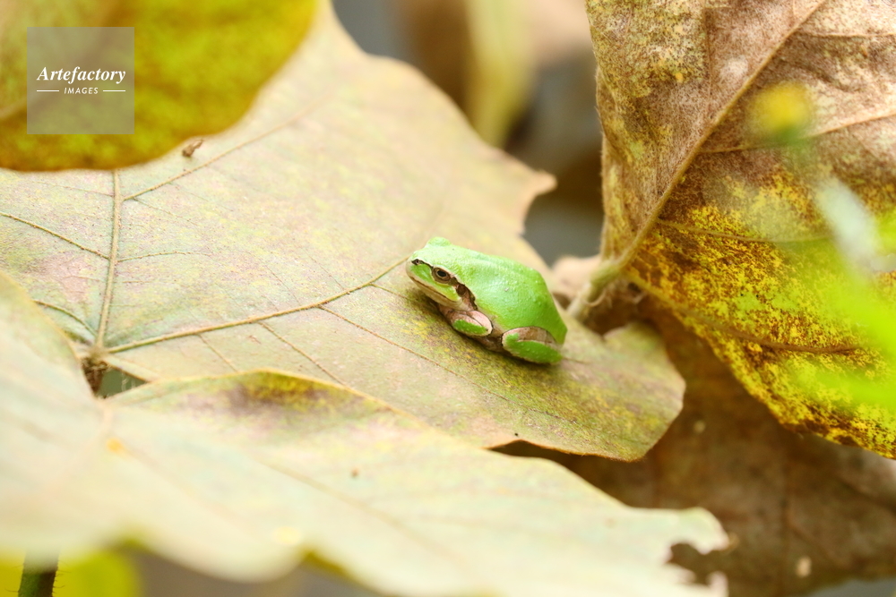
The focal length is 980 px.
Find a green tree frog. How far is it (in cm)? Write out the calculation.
Pixel: (491, 300)
Edge pixels: (414, 253), (561, 345)
Apparent span = √((561 - 414)² + (345 - 253)²) = 173 px
Physical span ≈ 3.1 cm
Distance from the camera = focal length × physical span / apparent span = 980 × 3.1 / 173 = 17.6 cm
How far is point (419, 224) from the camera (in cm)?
17.9
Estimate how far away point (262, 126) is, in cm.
17.6
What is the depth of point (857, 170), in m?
0.135
